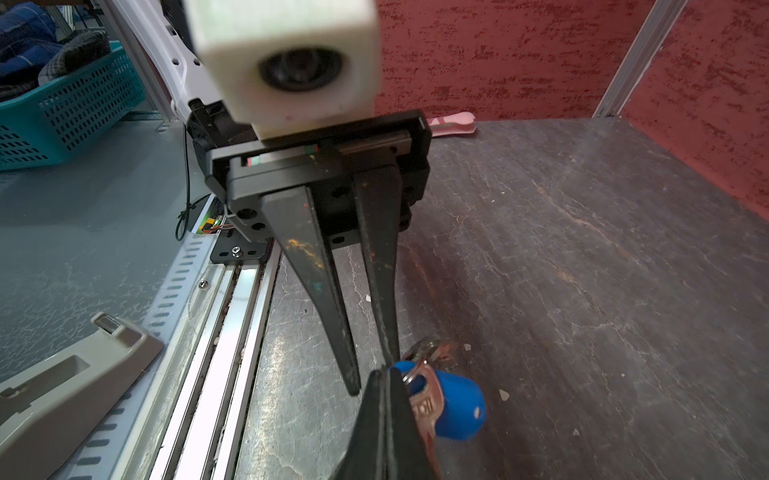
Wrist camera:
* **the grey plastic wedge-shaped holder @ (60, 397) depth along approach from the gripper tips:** 6.8 cm
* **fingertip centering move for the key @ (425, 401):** right 1.7 cm, then down 0.9 cm
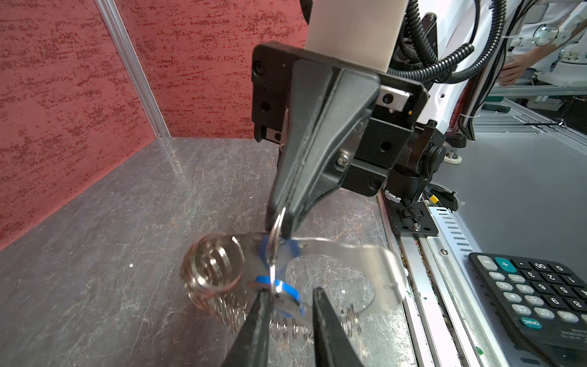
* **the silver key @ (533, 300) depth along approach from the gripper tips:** 9.5 cm
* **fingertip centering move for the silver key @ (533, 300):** right 28.4 cm, then down 13.8 cm
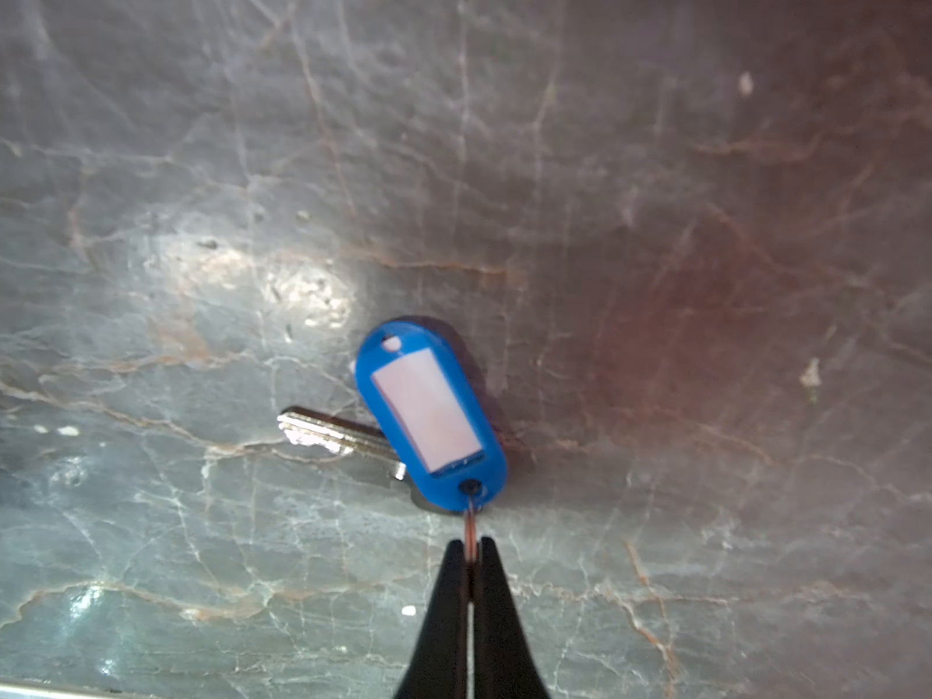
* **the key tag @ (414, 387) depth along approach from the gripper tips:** 0.8 cm
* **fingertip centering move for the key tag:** left 1.1 cm, then up 4.3 cm
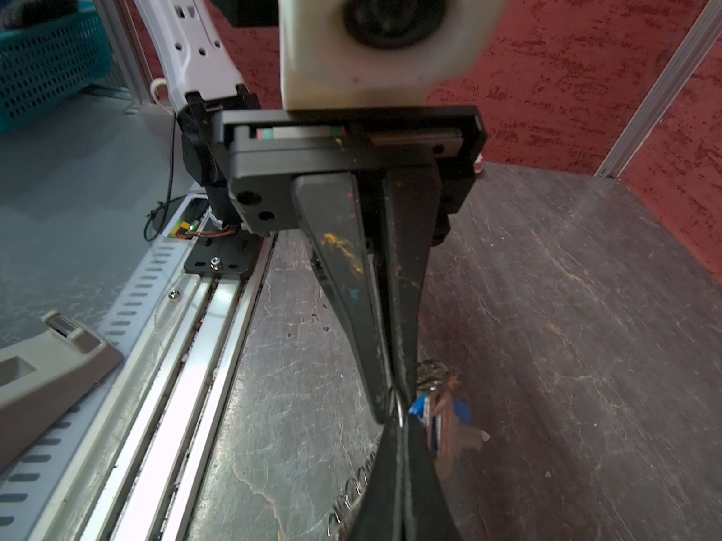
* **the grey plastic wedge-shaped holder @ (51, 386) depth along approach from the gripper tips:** 9.9 cm
